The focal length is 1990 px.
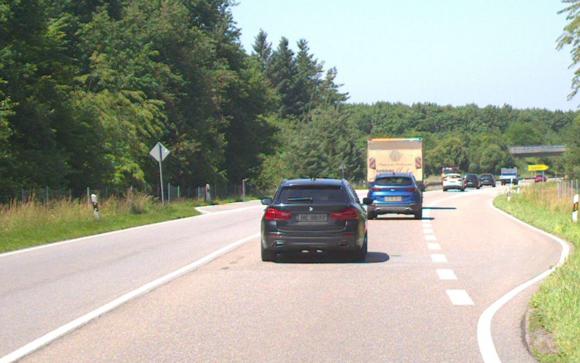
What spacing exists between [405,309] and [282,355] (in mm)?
5901

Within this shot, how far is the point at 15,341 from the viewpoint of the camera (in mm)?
17930

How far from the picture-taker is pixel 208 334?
18908mm

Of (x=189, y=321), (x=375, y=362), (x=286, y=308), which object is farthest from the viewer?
(x=286, y=308)

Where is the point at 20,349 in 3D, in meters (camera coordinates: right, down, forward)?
(-2.31, 1.43, 17.18)

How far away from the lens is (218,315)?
21492 mm

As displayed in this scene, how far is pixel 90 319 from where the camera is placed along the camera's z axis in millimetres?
20350

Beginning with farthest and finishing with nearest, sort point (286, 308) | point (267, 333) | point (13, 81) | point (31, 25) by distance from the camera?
1. point (31, 25)
2. point (13, 81)
3. point (286, 308)
4. point (267, 333)

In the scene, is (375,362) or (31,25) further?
(31,25)

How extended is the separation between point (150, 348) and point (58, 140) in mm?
56856

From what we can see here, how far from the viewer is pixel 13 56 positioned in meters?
70.0

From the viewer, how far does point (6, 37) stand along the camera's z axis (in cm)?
7141

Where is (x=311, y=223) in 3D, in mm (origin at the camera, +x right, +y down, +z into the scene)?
(364, 712, 34055)

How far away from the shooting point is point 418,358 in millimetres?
16646

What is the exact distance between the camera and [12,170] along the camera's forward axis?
66.8m

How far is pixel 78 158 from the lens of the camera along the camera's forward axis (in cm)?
7565

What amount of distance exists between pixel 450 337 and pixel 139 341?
3020 millimetres

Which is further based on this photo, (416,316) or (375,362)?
(416,316)

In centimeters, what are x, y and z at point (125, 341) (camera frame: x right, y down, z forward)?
(-149, 144, 1811)

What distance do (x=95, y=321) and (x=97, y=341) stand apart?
7.88ft

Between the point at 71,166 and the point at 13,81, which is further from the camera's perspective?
the point at 71,166

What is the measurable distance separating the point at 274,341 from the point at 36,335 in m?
2.24

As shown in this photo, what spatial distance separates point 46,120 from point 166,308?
51.7 metres
